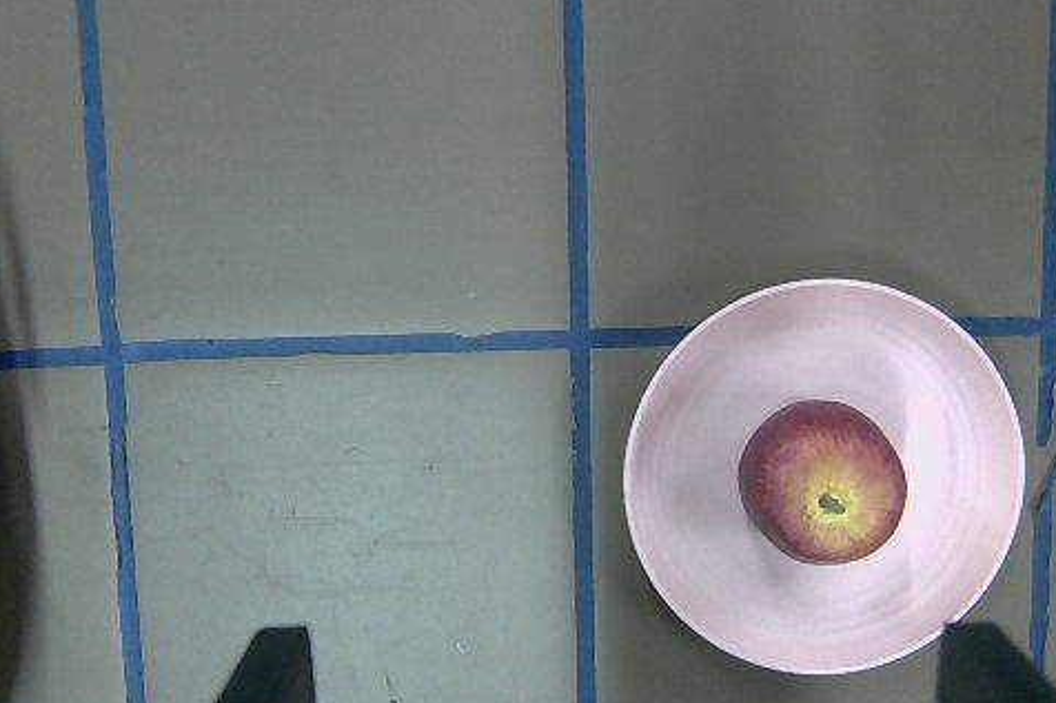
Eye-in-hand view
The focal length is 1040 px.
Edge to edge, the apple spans 7 centimetres.
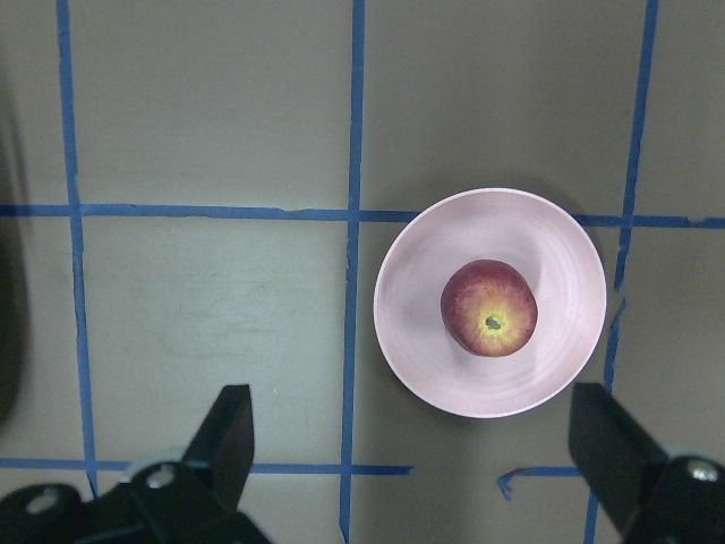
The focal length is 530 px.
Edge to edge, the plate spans 19 centimetres.
